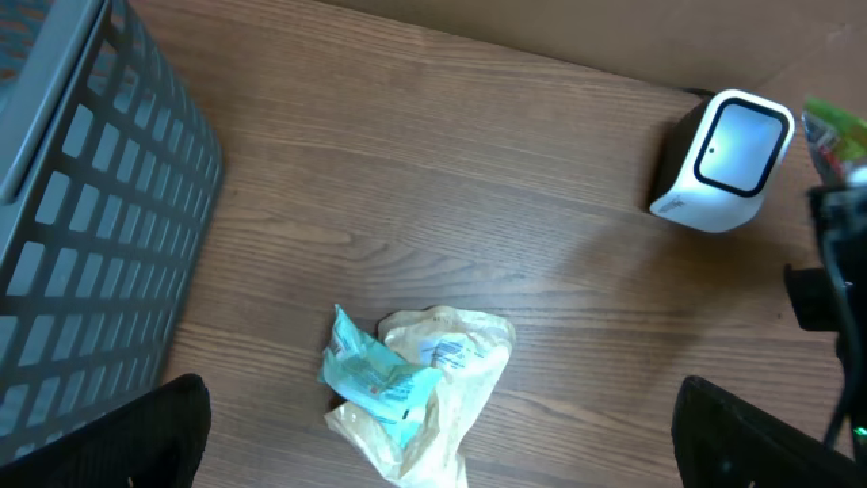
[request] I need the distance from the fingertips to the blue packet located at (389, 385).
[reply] 11.5 inches.
